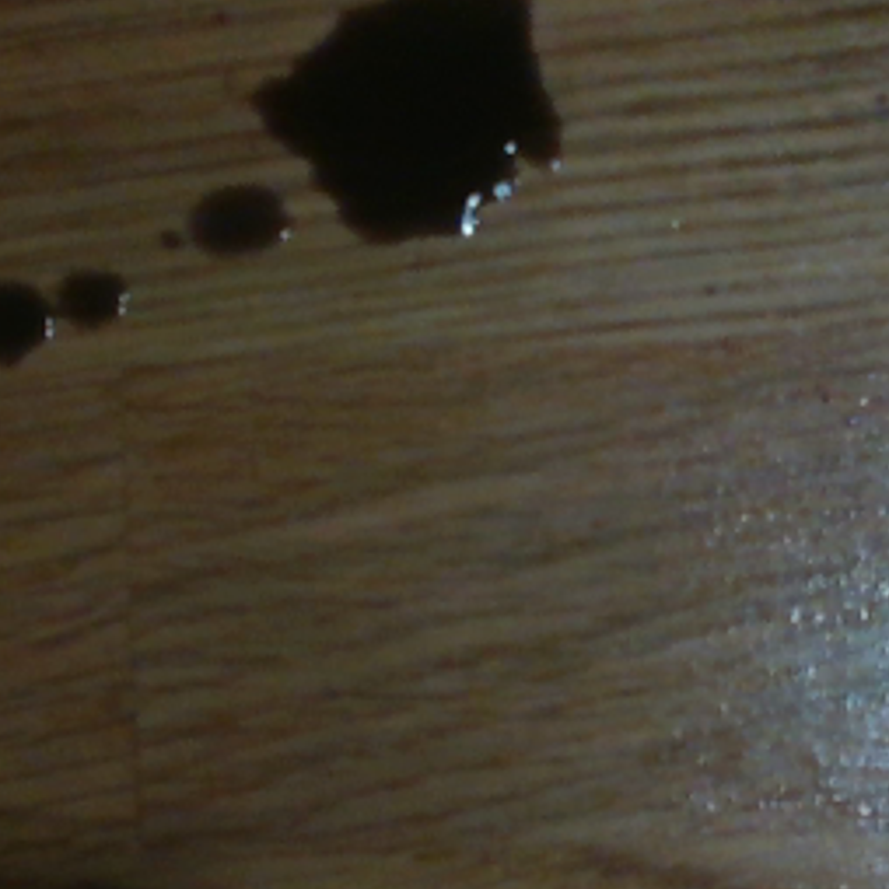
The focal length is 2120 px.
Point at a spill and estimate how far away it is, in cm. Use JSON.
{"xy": [411, 103], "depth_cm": 21.5}
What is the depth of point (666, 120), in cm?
21.5
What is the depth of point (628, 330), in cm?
21.4
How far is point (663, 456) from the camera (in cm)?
21.3
